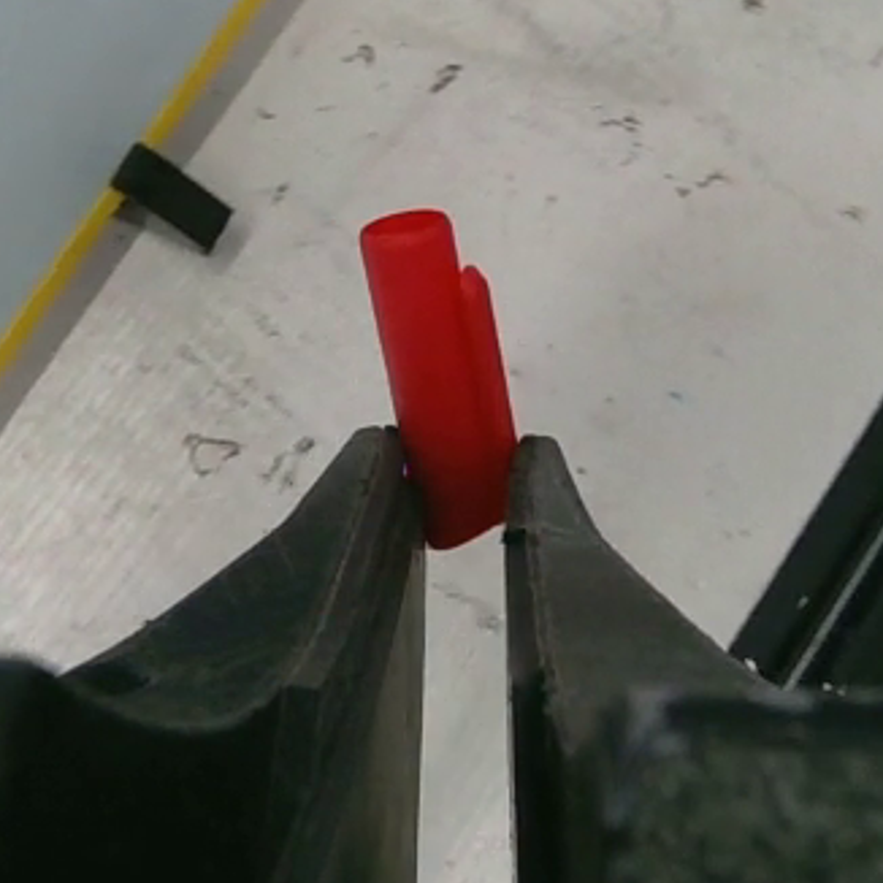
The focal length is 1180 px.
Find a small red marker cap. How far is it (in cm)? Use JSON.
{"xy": [434, 299], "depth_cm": 13.3}
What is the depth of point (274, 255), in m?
0.317
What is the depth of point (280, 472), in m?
0.310
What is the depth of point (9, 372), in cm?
30.3
